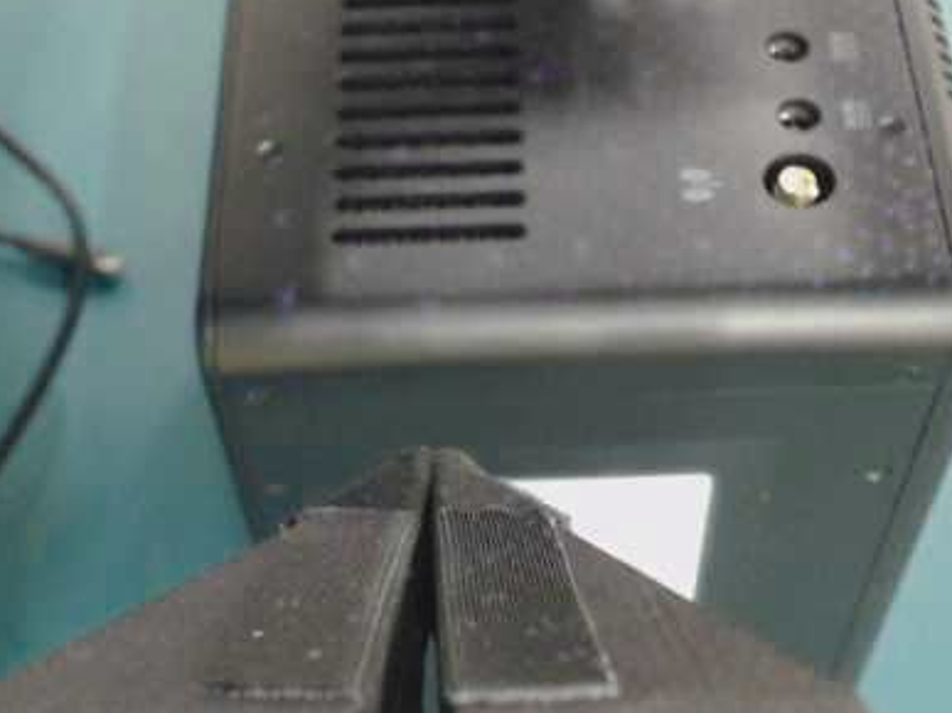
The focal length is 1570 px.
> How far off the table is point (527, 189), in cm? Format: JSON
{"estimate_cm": 20.1}
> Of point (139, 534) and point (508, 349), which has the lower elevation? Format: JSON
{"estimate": "point (139, 534)"}
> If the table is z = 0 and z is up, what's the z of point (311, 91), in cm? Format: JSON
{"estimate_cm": 20.3}
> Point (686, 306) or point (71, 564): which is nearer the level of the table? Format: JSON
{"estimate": "point (71, 564)"}
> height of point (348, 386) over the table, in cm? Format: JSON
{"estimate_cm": 18.9}
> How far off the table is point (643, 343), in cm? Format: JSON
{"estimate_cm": 19.4}
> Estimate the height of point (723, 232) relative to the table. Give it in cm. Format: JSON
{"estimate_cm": 20.1}
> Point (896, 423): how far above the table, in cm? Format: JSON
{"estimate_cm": 17.4}
